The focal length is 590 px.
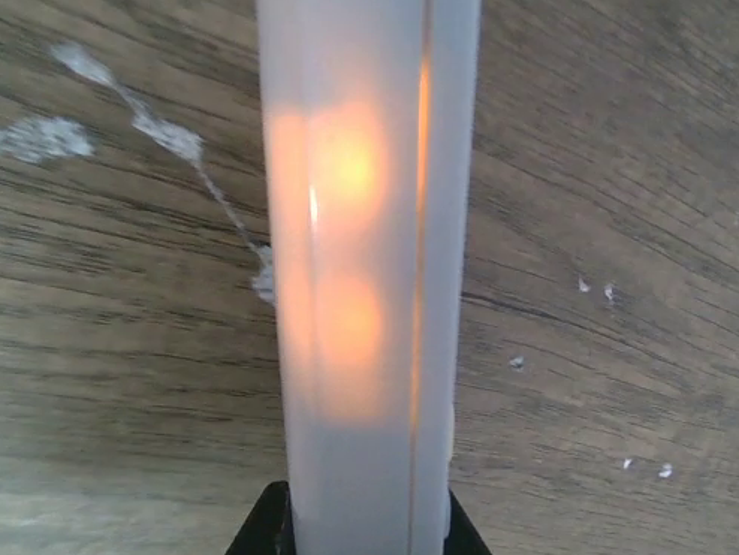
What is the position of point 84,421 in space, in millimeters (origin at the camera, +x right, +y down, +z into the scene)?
(-52, 26, 105)

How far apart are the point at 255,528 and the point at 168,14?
0.271 feet

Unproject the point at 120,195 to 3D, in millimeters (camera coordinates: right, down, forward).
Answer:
(-43, -14, 101)

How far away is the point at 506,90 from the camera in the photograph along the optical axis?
4.98 inches

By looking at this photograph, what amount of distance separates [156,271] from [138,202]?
12 millimetres

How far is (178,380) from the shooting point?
11.0 cm

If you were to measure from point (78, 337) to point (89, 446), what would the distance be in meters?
0.021

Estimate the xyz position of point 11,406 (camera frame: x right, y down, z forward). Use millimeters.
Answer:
(-62, 22, 100)

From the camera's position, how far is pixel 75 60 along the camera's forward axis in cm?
9.5

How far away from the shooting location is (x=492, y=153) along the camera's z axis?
128 millimetres

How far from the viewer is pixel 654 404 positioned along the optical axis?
0.533ft

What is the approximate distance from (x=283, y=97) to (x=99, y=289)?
0.221 feet

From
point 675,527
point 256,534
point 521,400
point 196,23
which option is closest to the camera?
point 256,534

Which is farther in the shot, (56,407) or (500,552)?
(500,552)

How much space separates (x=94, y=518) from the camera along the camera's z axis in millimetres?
109

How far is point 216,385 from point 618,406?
0.109 meters

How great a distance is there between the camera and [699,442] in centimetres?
17.4

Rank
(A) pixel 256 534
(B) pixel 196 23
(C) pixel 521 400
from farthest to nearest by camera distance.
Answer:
(C) pixel 521 400
(B) pixel 196 23
(A) pixel 256 534

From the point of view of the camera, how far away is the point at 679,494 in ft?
0.573

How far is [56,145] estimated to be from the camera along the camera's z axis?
9.6cm

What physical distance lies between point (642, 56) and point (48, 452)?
0.500 feet

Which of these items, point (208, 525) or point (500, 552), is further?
point (500, 552)

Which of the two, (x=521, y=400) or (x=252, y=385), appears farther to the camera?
(x=521, y=400)
